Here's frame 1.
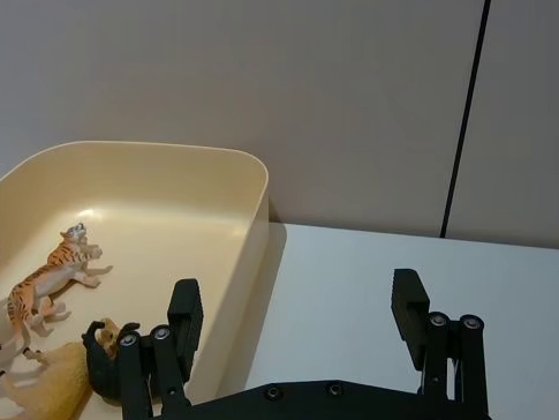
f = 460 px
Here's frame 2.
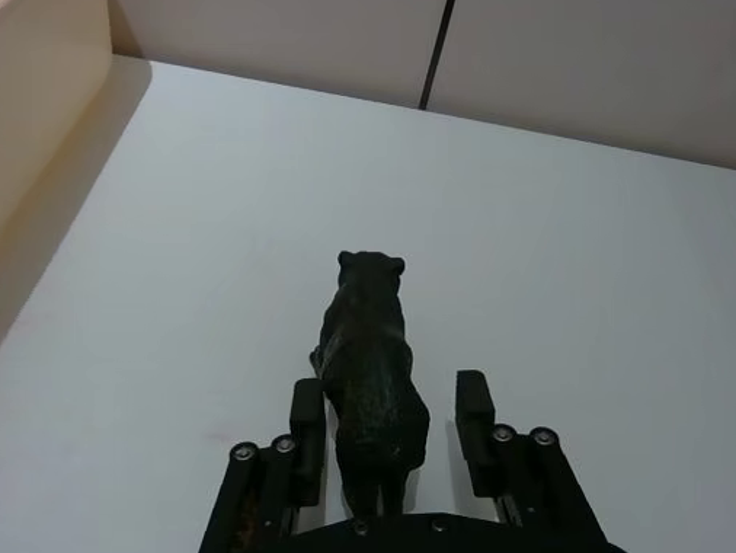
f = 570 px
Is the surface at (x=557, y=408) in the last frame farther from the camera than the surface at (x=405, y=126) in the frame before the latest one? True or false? false
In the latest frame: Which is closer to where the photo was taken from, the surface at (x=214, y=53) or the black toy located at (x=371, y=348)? black toy located at (x=371, y=348)
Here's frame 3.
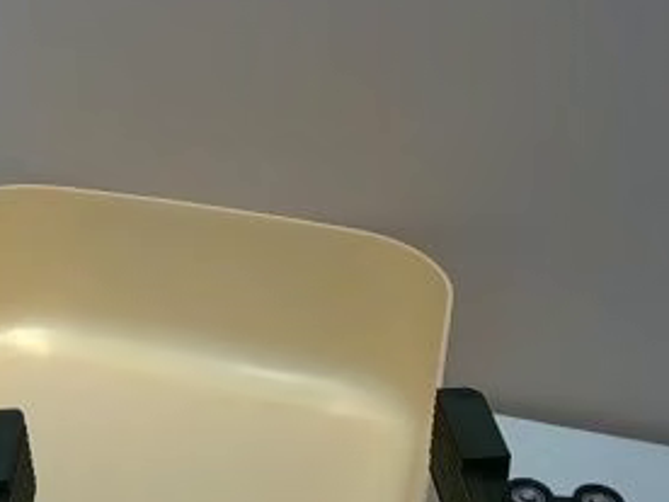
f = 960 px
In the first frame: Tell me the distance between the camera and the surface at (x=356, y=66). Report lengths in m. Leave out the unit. 0.34
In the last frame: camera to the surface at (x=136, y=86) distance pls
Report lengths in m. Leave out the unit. 0.42
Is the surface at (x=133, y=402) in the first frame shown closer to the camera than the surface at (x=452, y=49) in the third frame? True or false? true
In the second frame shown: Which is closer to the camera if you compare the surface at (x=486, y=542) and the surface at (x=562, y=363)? surface at (x=486, y=542)
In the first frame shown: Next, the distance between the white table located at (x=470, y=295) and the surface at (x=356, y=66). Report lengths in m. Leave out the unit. 0.21
